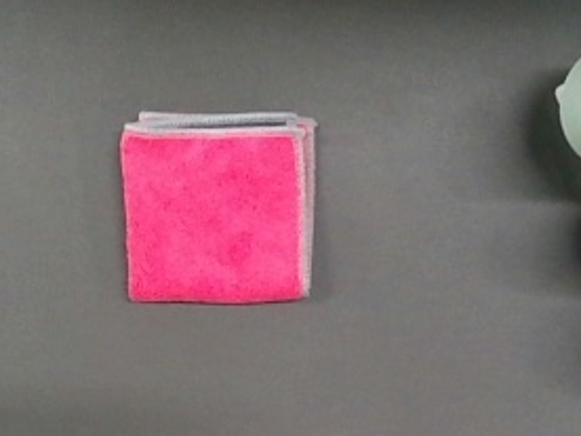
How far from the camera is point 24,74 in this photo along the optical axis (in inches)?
21.61

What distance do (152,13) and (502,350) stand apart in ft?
1.061

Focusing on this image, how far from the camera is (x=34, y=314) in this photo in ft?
1.805

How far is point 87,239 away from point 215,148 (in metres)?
0.108

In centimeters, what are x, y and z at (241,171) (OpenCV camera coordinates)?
(-3.2, -2.9, 53.3)

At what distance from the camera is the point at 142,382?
1.809 ft

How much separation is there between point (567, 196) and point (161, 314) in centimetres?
28.4

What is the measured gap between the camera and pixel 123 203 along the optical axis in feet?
1.803

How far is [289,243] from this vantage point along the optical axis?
0.535 metres

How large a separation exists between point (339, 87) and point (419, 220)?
102mm

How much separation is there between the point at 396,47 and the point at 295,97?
0.073 metres

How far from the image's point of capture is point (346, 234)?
551 mm

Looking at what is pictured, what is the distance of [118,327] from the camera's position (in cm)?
55.1

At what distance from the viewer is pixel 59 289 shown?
1.805ft

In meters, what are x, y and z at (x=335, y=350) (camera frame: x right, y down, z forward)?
(0.031, 0.091, 0.552)

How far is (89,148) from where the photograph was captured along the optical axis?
0.549m

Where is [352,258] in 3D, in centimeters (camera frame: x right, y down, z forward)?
(4.1, 2.8, 55.2)

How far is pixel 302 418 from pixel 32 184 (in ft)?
0.793
